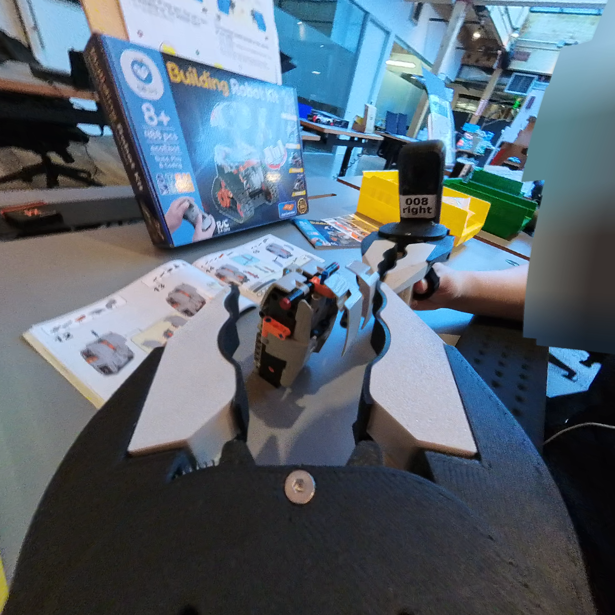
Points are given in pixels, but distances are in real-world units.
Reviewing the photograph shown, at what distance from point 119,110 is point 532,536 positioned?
444 millimetres

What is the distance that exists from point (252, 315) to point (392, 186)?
20.36 inches

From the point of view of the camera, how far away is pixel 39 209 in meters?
0.387

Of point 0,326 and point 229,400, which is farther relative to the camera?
point 0,326

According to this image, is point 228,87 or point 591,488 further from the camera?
point 228,87

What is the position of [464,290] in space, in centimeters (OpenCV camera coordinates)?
(21.1, -2.3, 34.6)

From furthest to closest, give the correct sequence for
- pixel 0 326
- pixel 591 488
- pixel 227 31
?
pixel 227 31, pixel 0 326, pixel 591 488

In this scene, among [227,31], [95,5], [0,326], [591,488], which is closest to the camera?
[591,488]

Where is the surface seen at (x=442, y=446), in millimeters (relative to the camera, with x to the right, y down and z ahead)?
(32, 33, 60)

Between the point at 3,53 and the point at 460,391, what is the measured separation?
8.580 feet

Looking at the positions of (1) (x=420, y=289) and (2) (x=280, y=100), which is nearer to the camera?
(1) (x=420, y=289)

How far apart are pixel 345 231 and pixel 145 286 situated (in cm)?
42.8

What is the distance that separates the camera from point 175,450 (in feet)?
0.200

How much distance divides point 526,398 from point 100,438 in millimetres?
357

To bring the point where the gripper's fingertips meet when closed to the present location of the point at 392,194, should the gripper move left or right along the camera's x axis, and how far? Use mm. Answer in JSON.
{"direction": "right", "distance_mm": 211}

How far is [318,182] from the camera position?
0.901 meters

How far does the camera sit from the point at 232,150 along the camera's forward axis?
0.403m

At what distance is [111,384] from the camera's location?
0.217 meters

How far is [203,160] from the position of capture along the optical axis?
372 millimetres

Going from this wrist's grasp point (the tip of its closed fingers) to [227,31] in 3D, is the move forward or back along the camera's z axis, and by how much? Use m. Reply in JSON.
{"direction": "forward", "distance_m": 0.285}

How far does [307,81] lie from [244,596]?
6366 millimetres

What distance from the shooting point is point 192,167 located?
361mm

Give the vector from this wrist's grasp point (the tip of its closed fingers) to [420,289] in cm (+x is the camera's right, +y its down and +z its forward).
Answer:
(11.1, -0.3, 9.9)

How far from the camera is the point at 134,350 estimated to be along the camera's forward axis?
9.70 inches

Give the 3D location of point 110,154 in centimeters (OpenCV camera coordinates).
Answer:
(-218.8, -169.7, 286.9)

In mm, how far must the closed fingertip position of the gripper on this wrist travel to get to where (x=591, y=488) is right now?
300

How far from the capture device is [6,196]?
41.4 centimetres
